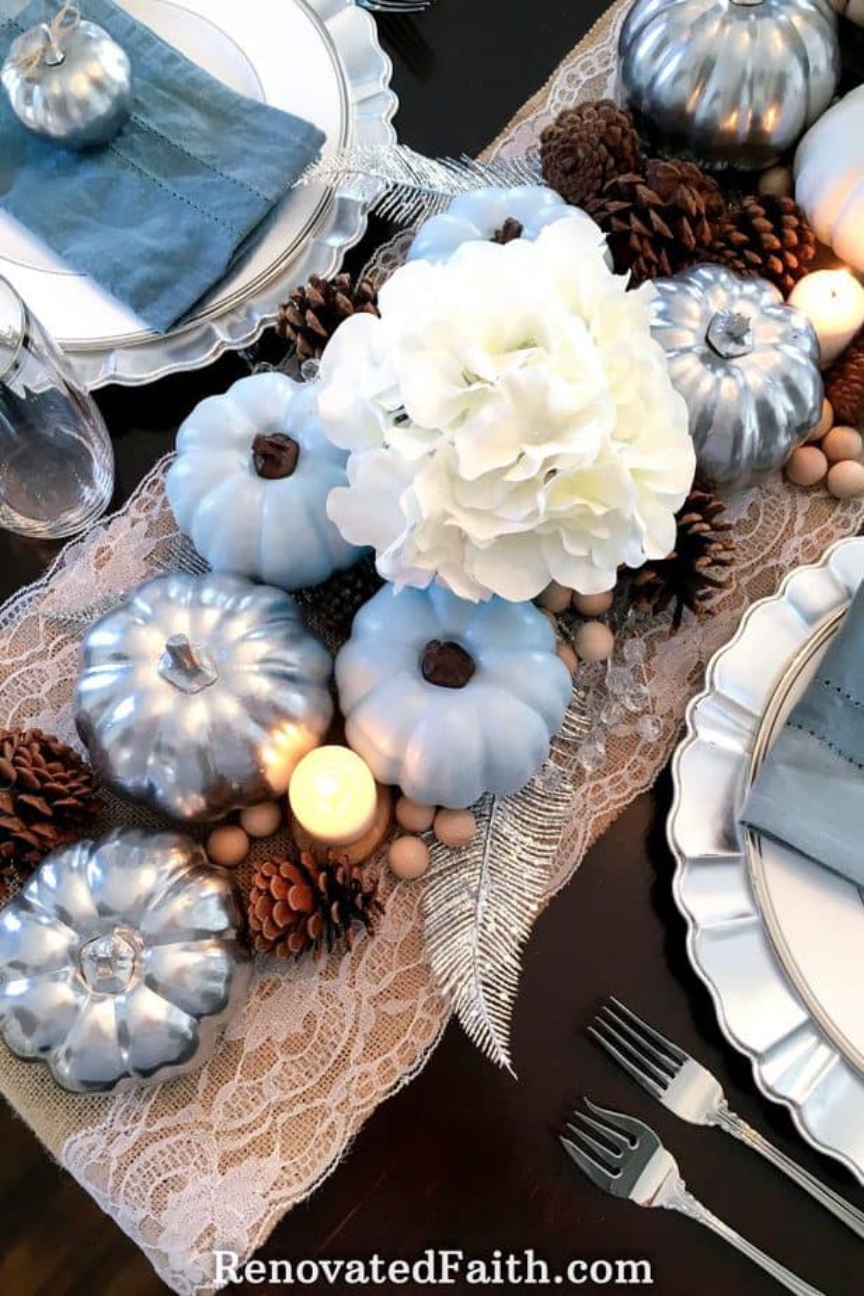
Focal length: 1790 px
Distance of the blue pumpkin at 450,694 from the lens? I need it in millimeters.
844 millimeters
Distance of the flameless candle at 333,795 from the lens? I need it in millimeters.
847 millimeters
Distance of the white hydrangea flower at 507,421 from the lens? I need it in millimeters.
760 millimeters
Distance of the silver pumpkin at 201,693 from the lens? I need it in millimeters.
842 millimeters
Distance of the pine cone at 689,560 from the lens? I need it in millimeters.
908 millimeters
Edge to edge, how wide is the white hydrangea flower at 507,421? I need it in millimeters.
168 millimeters
